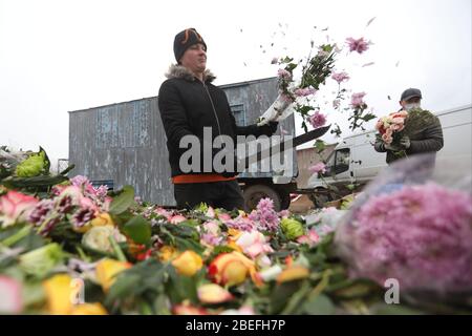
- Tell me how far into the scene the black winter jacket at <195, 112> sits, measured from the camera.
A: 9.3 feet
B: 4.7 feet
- A
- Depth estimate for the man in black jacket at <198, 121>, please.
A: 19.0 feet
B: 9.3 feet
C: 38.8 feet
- B
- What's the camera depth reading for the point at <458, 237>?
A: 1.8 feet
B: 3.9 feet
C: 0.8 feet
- B
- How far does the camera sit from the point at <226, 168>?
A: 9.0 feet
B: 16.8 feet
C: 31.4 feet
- A
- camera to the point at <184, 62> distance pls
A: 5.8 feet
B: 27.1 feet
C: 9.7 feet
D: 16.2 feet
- C
